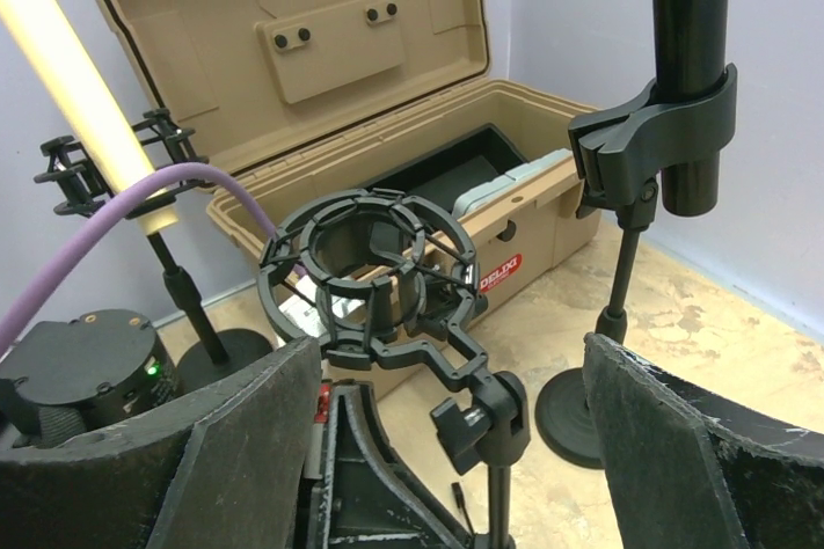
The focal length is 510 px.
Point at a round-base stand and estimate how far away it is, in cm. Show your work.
Pixel: (564, 425)
Edges: (553, 377), (575, 464)
Apparent size = √((575 - 553)² + (464 - 377)²) = 90 px
Actual size ≈ 8.9 cm
Distance from the camera = focal length · actual size / apparent size = 510 · 8.9 / 90 = 50.4 cm
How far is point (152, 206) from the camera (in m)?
0.35
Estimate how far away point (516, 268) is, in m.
0.59
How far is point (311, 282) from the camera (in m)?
0.22
